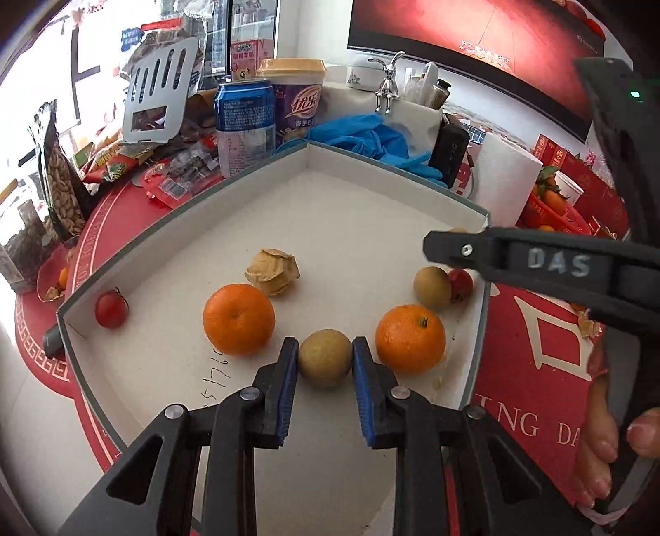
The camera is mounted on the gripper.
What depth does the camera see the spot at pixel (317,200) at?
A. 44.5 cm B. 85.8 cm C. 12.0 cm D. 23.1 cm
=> D. 23.1 cm
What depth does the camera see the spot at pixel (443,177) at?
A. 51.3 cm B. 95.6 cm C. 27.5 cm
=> C. 27.5 cm
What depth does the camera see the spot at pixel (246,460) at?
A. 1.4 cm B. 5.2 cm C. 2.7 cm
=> B. 5.2 cm
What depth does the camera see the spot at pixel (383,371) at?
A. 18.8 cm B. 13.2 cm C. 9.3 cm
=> C. 9.3 cm
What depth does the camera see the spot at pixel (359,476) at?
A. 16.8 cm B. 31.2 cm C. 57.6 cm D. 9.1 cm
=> D. 9.1 cm
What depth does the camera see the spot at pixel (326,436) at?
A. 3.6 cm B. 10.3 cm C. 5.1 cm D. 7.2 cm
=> B. 10.3 cm
